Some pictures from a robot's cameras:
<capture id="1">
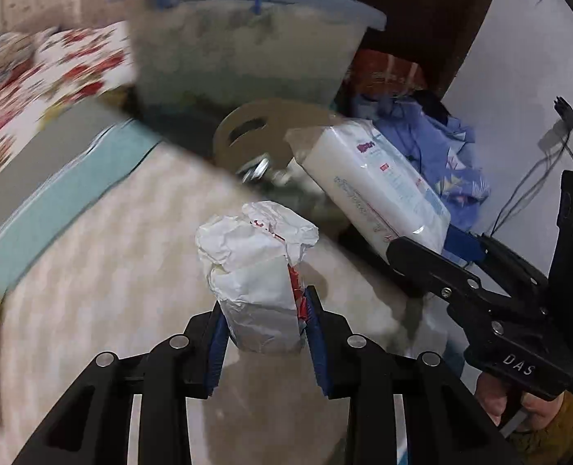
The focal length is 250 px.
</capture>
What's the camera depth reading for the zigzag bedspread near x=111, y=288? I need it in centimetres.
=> 14.5 centimetres
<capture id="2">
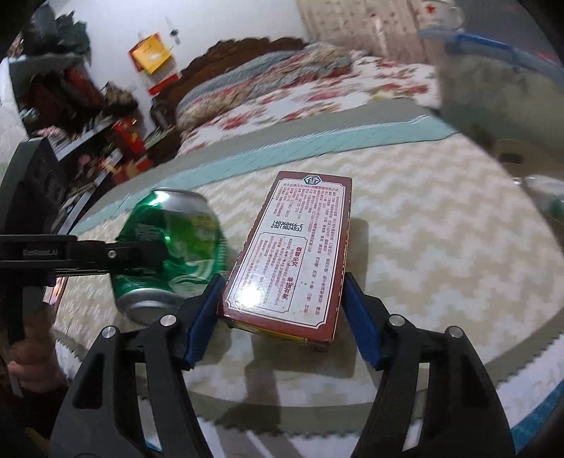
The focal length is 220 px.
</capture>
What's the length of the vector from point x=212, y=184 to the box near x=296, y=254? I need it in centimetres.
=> 24.3 centimetres
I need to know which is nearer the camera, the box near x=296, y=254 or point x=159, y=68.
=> The box near x=296, y=254
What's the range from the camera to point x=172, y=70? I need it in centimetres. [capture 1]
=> 34.3 centimetres
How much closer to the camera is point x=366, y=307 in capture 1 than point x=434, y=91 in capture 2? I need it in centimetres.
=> 38.9 centimetres
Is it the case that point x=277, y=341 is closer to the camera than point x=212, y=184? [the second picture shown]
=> Yes
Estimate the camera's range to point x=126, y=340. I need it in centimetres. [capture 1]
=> 12.9 centimetres
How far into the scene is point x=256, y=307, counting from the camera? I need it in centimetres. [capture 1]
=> 9.3 centimetres
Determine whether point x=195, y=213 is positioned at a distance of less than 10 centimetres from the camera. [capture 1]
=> No
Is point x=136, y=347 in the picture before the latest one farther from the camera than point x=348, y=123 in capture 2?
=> No
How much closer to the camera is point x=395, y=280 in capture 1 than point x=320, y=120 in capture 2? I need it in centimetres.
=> 20.5 centimetres
